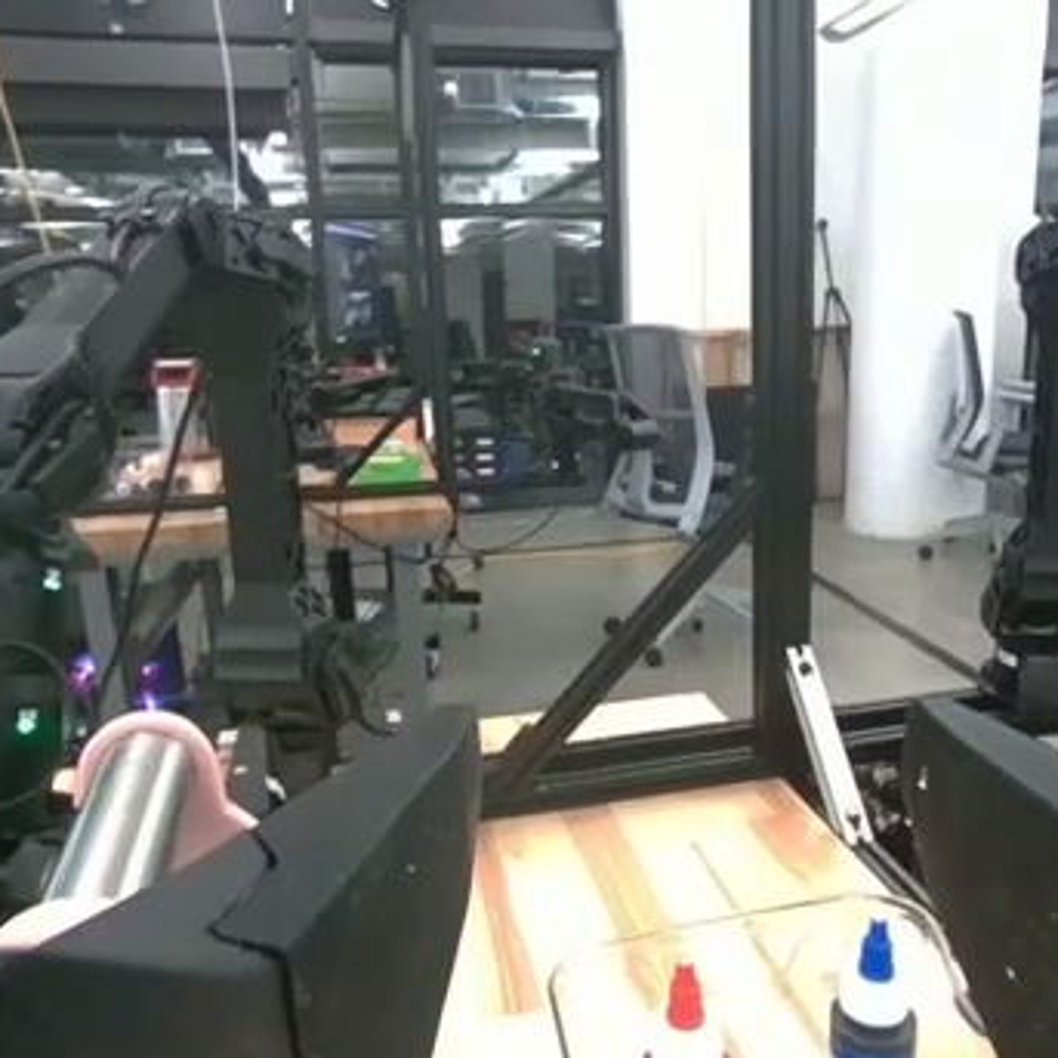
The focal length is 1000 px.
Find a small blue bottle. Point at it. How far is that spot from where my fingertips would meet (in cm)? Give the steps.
Where the fingertips would meet: at (706, 738), depth ≈ 11.0 cm
Small blue bottle: at (871, 1028), depth ≈ 39.9 cm
Forward = object depth - fingertip depth = 39.9 - 11.0 = 28.9 cm
Right of the fingertips ≈ 9.3 cm
Down from the fingertips ≈ 16.8 cm
Total distance = √(forward² + right² + down²) = √(28.9² + 9.3² + 16.8²) = 34.7 cm
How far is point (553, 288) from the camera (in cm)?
431.6
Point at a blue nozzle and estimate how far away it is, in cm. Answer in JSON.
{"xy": [877, 954], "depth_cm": 40.6}
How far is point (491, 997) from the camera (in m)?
0.548
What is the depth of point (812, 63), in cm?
67.0
